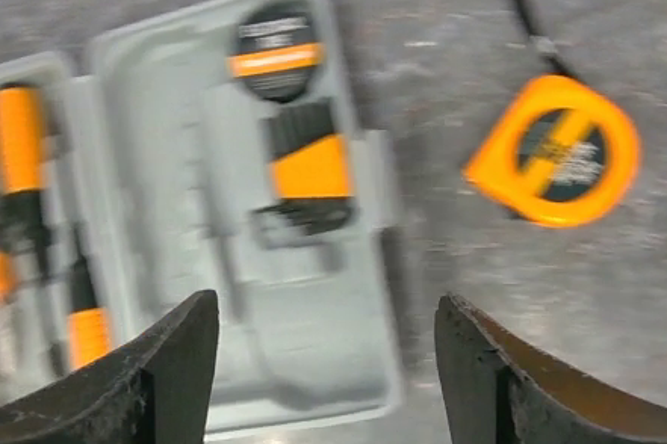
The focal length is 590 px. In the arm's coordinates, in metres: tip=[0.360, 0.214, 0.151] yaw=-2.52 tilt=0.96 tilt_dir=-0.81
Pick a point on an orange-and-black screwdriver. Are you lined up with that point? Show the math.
Orange-and-black screwdriver: pixel (18, 130)
Going straight down, the gripper lands at: (383, 291)
Error right in the image ≈ -0.179 m
Error up in the image ≈ 0.083 m
Image right, in the arm's axes = (cos(yaw), sin(yaw)) = (cos(-2.52), sin(-2.52)) = (-0.813, -0.582)
Image up, in the arm's axes = (-sin(yaw), cos(yaw)) = (0.582, -0.813)
Move = error right × image right + error up × image up = -0.179 × (-0.813, -0.582) + 0.083 × (0.582, -0.813) = (0.194, 0.037) m
Goal = tip + move = (0.360, 0.214) + (0.194, 0.037) = (0.554, 0.251) m
Length of the move = √(0.194² + 0.037²) = 0.197 m
Lined up (within 0.02 m)? 0.197 ≥ 0.02, so no
